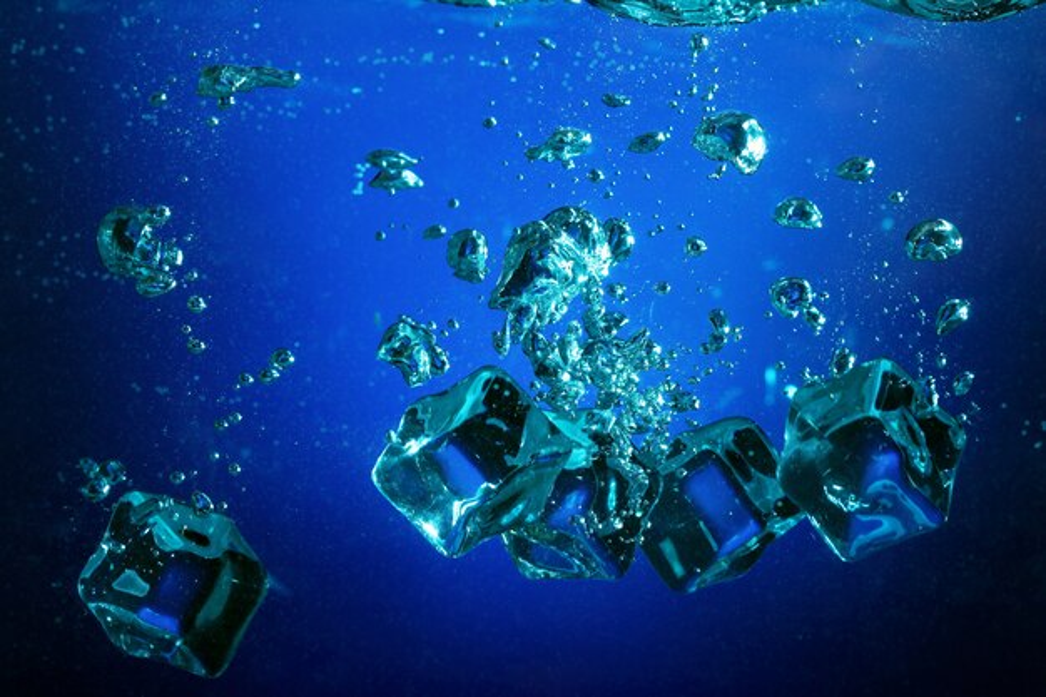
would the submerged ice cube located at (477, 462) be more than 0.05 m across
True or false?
False.

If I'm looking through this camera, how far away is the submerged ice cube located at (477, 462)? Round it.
About 0.25 m.

